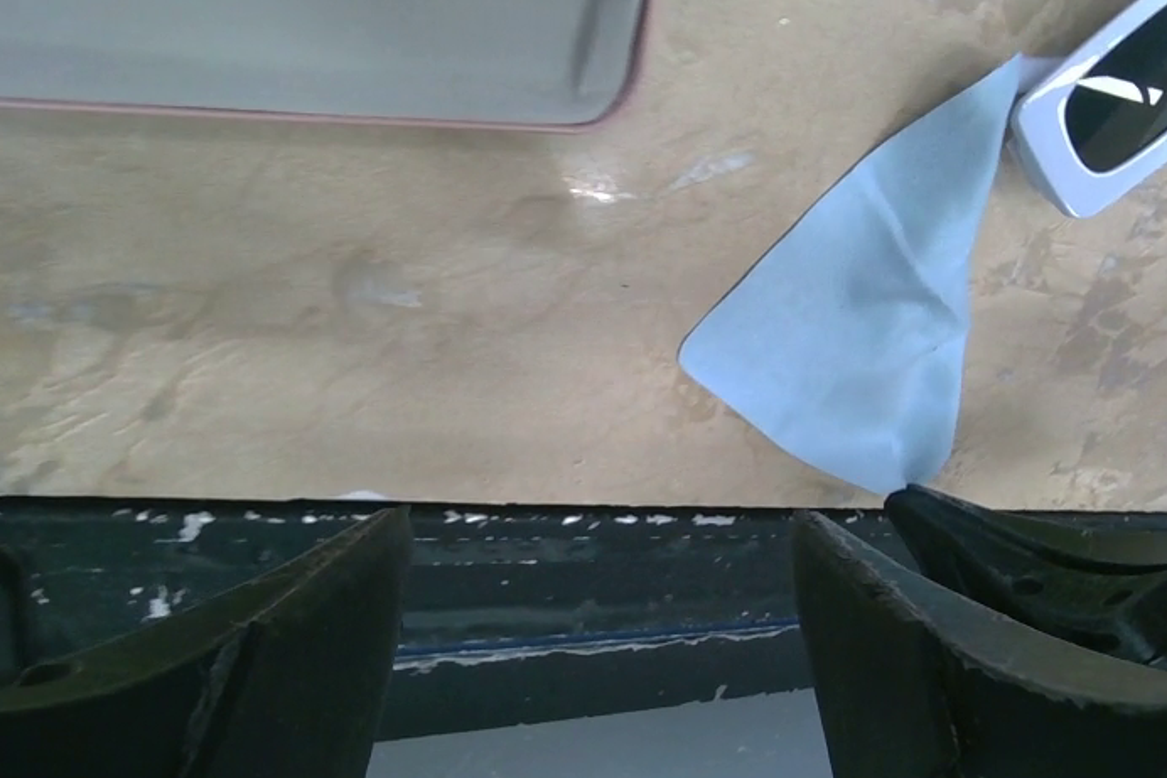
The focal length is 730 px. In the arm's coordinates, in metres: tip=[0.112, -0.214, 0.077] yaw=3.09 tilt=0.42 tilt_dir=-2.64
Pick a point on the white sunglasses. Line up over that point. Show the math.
White sunglasses: pixel (1152, 86)
Where the gripper would land: (518, 349)
Offset right in the picture: about 0.174 m
Offset up in the picture: about 0.064 m
Picture right, in the arm's axes = (cos(yaw), sin(yaw)) = (cos(3.09), sin(3.09)) = (-0.999, 0.052)
Picture up, in the arm's axes = (-sin(yaw), cos(yaw)) = (-0.052, -0.999)
Move = offset right * picture right + offset up * picture up = 0.174 * (-0.999, 0.052) + 0.064 * (-0.052, -0.999) = (-0.177, -0.055) m
New position = tip + move = (0.112, -0.214) + (-0.177, -0.055) = (-0.065, -0.269) m
Distance to move = sqrt((-0.177)^2 + (-0.055)^2) = 0.185 m
Lined up before moving (within 0.02 m)? 0.185 >= 0.02, so no
